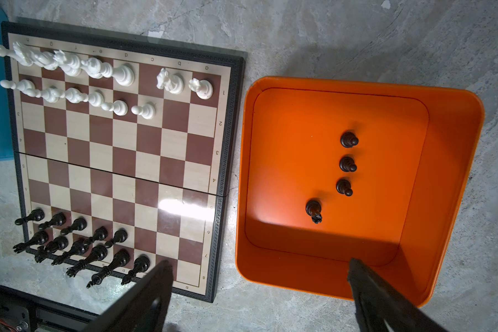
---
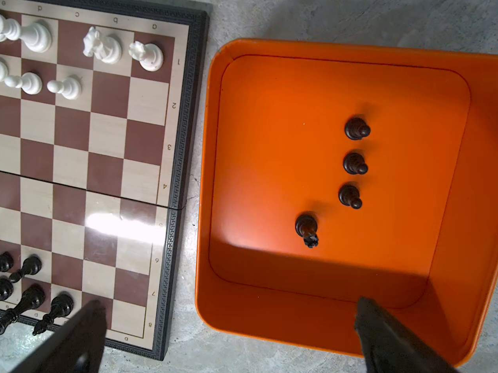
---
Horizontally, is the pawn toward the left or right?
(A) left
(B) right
A
